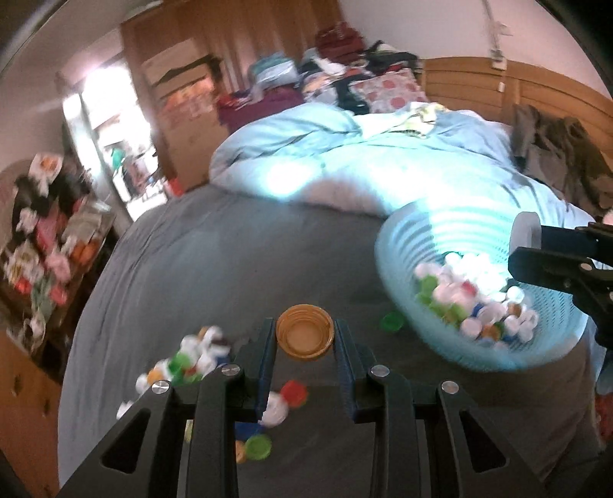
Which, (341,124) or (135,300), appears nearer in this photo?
(135,300)

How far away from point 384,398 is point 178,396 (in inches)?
2.78

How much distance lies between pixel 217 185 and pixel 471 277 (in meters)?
0.88

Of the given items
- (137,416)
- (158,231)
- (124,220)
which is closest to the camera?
(137,416)

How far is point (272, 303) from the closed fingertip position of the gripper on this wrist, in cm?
28.2

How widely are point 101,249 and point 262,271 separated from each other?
150.8 cm

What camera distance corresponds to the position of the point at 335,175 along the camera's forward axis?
607mm

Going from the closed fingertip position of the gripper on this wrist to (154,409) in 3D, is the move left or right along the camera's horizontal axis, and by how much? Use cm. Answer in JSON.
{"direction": "left", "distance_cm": 4.7}

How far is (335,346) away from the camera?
0.10 meters

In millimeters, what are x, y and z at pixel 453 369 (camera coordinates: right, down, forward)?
(197, 137, 241)

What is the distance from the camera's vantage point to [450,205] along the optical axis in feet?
1.23

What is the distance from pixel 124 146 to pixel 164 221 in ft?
13.90

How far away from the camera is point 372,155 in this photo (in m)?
0.71

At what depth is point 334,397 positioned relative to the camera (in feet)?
0.83

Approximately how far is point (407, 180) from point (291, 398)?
1.664 feet

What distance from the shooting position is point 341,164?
63.6cm

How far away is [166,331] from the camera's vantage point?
39.1cm

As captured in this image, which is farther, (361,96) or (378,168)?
(361,96)

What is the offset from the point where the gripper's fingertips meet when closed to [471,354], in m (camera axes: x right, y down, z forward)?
(0.149, 0.045, 0.028)

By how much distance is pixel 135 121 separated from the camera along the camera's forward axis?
116.83 inches

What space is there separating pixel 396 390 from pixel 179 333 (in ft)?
1.37

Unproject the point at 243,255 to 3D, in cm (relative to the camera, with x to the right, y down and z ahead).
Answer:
(-13.9, -2.1, 53.5)

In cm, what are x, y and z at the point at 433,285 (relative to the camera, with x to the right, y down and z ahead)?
(20.7, 3.4, 33.3)

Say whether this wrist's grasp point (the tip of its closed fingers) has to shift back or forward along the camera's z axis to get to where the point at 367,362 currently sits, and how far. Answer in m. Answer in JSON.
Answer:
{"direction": "back", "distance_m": 0.046}

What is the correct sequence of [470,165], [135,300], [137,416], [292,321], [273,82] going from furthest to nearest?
[273,82] → [470,165] → [135,300] → [292,321] → [137,416]

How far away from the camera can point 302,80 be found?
1310mm

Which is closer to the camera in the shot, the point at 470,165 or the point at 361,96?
the point at 470,165
